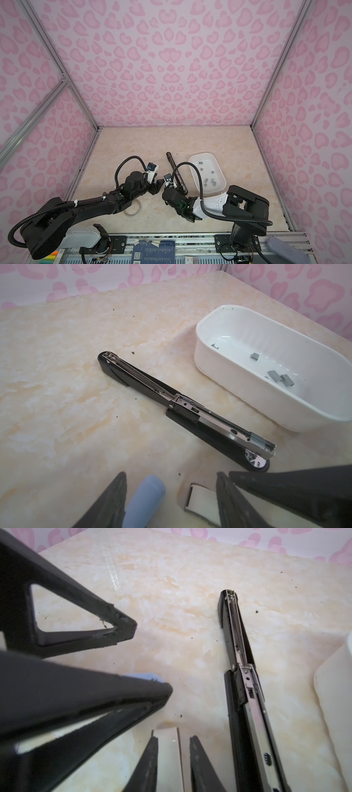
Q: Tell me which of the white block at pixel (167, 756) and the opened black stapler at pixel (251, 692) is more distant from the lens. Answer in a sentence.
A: Of the white block at pixel (167, 756) and the opened black stapler at pixel (251, 692), the one sitting further away is the opened black stapler.
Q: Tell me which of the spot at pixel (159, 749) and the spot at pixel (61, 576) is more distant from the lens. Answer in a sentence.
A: Of the spot at pixel (159, 749) and the spot at pixel (61, 576), the one sitting further away is the spot at pixel (159, 749).
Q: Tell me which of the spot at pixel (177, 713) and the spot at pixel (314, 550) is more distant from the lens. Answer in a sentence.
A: Of the spot at pixel (177, 713) and the spot at pixel (314, 550), the one sitting further away is the spot at pixel (314, 550).
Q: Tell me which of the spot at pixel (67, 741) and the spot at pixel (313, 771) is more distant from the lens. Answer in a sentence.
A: Of the spot at pixel (67, 741) and the spot at pixel (313, 771), the one sitting further away is the spot at pixel (313, 771).
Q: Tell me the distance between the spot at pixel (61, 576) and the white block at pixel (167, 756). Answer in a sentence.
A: The spot at pixel (61, 576) and the white block at pixel (167, 756) sit about 13.1cm from each other.
